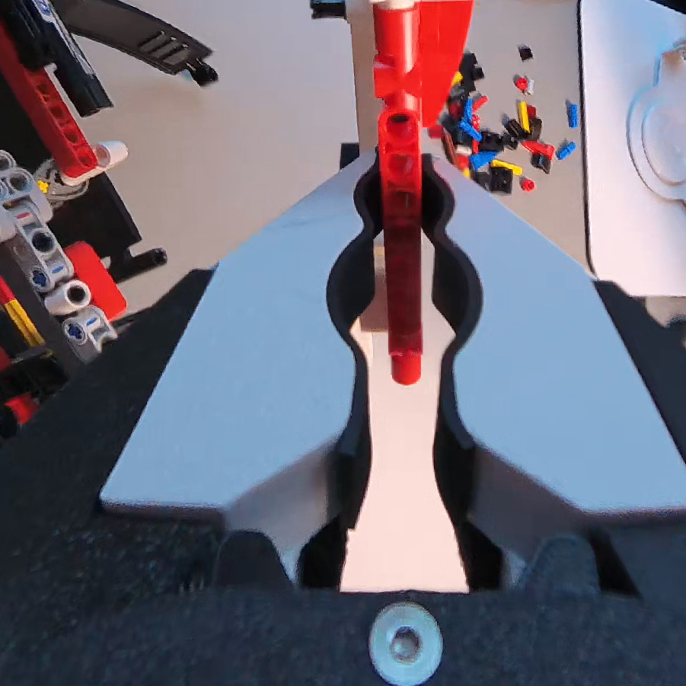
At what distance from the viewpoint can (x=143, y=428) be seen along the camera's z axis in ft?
0.256

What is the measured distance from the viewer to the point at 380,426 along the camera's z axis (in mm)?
327

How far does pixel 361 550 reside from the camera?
1.075 ft

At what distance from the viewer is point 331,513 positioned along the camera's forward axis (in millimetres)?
80

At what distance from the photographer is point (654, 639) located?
2.11 inches

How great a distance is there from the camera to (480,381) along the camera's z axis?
0.078 meters
